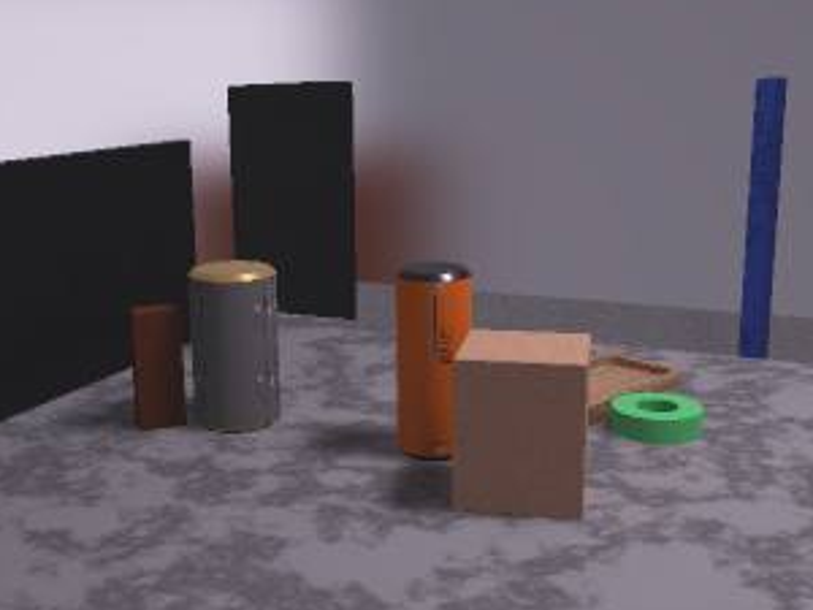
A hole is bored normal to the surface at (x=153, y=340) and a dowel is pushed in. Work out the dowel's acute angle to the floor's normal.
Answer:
90 deg
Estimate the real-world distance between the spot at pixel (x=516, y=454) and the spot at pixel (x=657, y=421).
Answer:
17.3 centimetres
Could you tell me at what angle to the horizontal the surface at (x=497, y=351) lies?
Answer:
2 deg
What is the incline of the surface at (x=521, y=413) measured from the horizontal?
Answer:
90 deg
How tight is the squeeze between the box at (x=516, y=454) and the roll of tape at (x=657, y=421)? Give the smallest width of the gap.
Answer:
8.2 centimetres
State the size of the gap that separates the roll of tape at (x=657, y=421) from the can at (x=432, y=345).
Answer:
11.4 centimetres
